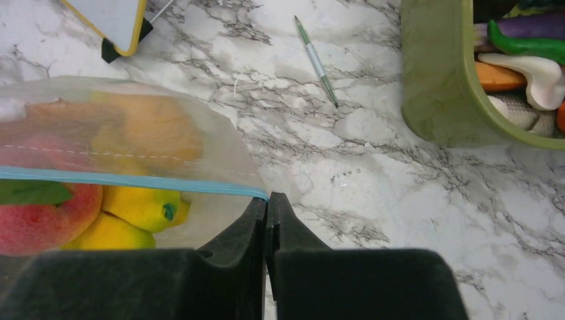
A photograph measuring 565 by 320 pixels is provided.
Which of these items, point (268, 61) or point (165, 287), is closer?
point (165, 287)

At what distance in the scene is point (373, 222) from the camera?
14.98 inches

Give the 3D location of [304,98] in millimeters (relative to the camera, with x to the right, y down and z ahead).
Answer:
(27, -86, 388)

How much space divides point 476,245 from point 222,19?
1.507 feet

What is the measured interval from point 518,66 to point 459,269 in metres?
0.258

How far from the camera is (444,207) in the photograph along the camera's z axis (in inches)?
15.18

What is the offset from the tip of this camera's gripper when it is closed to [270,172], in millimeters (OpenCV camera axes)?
(-11, -5, 231)

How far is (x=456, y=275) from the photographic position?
0.380 metres

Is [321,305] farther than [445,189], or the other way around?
[445,189]

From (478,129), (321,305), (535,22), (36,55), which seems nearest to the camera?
(321,305)

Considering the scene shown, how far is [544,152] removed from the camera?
15.59 inches

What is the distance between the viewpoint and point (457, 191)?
388 millimetres

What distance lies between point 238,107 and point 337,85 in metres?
0.136

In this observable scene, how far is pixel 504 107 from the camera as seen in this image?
31.9 cm

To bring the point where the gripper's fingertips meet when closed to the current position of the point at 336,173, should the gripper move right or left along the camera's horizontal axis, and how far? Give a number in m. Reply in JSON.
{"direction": "right", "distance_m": 0.075}

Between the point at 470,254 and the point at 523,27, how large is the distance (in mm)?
279

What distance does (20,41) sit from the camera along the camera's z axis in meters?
0.379

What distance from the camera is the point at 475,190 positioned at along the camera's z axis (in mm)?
389

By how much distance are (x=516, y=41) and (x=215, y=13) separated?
360mm

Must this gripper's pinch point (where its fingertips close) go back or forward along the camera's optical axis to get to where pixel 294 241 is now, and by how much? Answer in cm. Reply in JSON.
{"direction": "back", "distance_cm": 6.5}

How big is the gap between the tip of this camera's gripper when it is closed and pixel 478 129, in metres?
0.214

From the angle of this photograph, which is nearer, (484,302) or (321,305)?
(321,305)

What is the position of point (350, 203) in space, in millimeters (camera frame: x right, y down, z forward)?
(86, 54, 381)

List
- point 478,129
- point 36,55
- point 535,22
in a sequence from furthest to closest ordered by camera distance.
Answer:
point 36,55 → point 535,22 → point 478,129

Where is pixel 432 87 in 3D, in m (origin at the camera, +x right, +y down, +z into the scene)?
(0.150, -0.076, 0.291)

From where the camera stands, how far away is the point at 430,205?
0.385 meters

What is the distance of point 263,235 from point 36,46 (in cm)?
46.2
